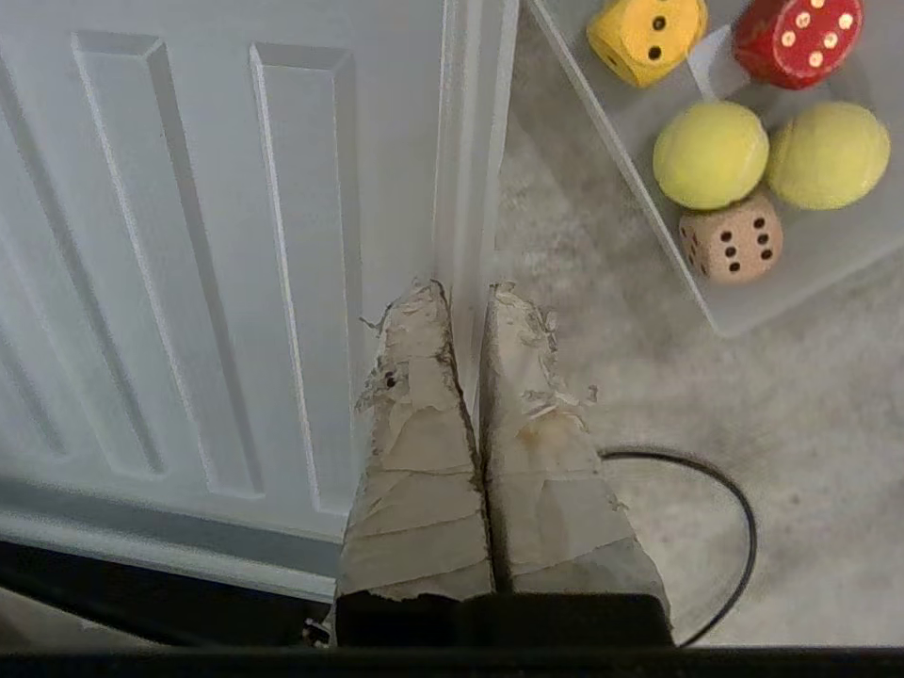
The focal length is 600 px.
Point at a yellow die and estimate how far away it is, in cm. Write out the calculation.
Pixel: (645, 31)
Opposite edges: (590, 43), (695, 43)
Size in pixels = 695 - 590 = 105 px
Real size ≈ 5.8 cm
Depth = focal length * real size / size in pixels = 600 * 5.8 / 105 = 33.1 cm
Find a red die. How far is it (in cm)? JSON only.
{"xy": [796, 34], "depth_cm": 34.2}
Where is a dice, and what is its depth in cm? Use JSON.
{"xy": [733, 238], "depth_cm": 38.7}
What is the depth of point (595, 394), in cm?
48.1
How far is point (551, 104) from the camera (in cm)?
40.0
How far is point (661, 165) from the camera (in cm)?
38.1
